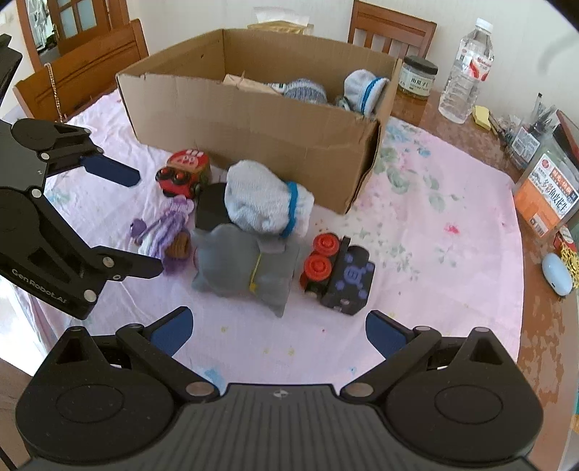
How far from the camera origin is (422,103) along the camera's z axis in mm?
412

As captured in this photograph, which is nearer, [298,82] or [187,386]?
[187,386]

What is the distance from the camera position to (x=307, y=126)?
181mm

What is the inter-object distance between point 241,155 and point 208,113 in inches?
2.02

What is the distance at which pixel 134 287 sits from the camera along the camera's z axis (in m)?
0.200

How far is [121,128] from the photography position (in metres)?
0.328

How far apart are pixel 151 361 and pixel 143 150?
313 mm

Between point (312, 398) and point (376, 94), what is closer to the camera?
point (312, 398)

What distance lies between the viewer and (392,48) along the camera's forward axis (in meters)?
0.892

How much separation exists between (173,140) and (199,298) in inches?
7.22

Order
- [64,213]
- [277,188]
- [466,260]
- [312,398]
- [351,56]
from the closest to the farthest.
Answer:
[312,398] < [277,188] < [466,260] < [64,213] < [351,56]

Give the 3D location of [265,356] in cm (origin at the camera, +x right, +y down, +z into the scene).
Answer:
(-1.0, 7.5, 17.7)

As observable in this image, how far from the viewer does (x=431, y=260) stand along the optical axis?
221 millimetres

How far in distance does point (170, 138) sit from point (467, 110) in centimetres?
48.8

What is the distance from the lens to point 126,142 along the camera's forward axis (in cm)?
30.7

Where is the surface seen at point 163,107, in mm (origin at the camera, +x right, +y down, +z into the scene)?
(-118, -144, 228)

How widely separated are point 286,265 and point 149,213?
0.515 feet

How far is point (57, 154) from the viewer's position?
126 millimetres

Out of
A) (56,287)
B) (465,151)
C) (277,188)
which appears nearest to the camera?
(56,287)

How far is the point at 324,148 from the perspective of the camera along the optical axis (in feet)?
0.627

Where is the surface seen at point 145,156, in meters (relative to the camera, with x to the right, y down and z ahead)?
(-0.167, -0.114, 0.290)

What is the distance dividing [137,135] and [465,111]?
21.13 inches

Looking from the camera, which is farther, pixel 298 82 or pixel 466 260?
pixel 298 82
